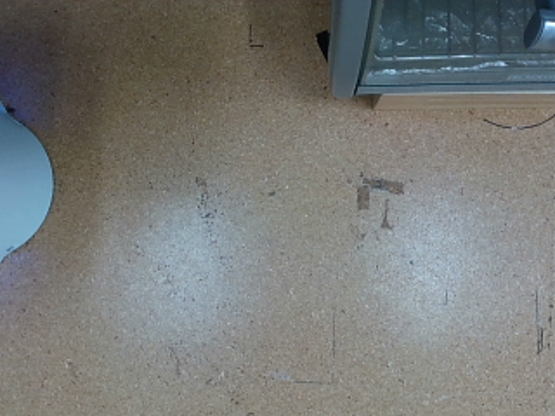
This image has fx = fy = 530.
Tell me the distance between the surface at (16, 63) and the surface at (210, 321). Round it. 0.32 m
Depth estimate for the surface at (210, 321), please. Round it. 0.52 m
how far away is the surface at (16, 63) from the camera in this shot
Round it. 0.53 m
Find the depth of the surface at (309, 363). Round it. 0.51 m
